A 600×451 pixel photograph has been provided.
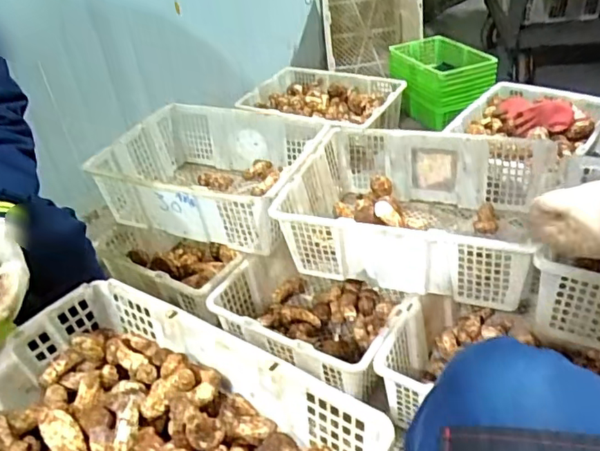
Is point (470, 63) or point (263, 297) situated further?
point (470, 63)

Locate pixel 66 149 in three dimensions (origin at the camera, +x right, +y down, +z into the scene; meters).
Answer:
(-0.665, -0.215, 1.540)

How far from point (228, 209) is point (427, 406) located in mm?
727

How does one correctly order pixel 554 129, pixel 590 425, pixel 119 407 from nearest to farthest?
pixel 590 425 → pixel 119 407 → pixel 554 129

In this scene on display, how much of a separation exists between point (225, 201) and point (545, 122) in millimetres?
968

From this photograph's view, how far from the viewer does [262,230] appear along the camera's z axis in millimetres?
1145

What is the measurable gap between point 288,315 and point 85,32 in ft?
2.912

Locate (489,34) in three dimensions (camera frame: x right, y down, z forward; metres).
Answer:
(0.870, -0.876, 2.492)

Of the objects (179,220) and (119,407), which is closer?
(119,407)

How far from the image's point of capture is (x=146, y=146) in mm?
1395

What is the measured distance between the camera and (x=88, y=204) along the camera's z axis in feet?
5.334

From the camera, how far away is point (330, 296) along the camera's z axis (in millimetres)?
1199

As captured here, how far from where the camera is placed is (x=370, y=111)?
181.9 centimetres

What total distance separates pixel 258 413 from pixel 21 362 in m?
0.316

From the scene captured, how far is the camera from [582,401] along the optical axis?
0.432 metres

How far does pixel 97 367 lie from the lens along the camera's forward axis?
0.736 metres

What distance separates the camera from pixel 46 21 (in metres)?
1.296

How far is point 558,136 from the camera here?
1486 mm

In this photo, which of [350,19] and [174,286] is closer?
[174,286]

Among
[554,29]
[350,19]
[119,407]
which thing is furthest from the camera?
[350,19]

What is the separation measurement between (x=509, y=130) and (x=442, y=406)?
4.159 ft

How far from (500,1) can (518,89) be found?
0.750 metres

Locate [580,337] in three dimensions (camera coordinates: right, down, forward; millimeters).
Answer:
(454, 181, 875)
